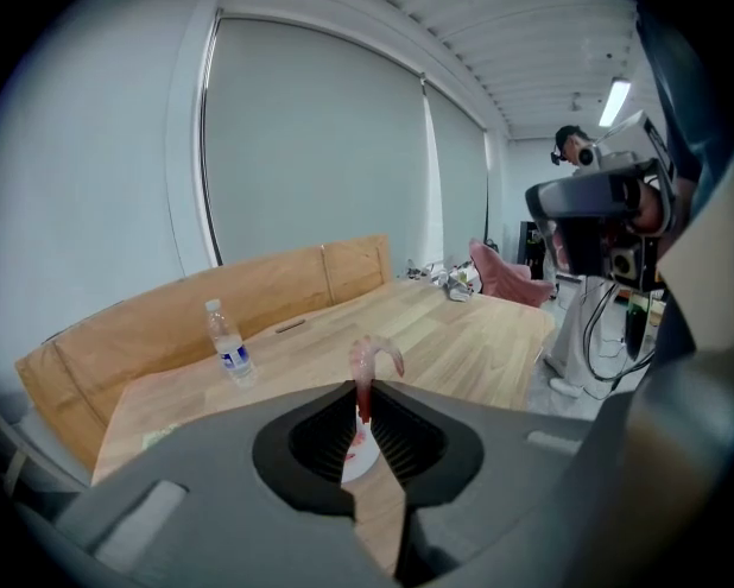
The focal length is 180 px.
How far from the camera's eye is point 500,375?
1.088 feet

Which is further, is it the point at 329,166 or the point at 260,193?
the point at 329,166

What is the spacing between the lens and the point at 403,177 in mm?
1314

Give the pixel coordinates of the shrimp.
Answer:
(369, 358)

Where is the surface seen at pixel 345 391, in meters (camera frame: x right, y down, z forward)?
(-0.013, 0.056, 0.094)

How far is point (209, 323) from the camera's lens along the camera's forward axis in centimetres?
32.0

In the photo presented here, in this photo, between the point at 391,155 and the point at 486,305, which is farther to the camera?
the point at 391,155

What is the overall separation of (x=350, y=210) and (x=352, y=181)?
0.197 m

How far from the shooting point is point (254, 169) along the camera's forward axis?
676 millimetres

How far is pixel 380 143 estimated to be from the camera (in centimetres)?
109.4

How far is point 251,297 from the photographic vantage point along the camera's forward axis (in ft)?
1.990

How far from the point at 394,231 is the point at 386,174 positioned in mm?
446

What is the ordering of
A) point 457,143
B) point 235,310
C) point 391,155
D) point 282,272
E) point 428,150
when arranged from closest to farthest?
point 235,310 → point 282,272 → point 391,155 → point 428,150 → point 457,143

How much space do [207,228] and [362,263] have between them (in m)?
0.746

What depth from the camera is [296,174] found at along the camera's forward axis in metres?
0.813

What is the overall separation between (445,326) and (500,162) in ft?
11.835

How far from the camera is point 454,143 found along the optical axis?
166.0 cm

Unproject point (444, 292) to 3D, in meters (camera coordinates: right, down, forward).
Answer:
(0.363, -0.006, 0.798)
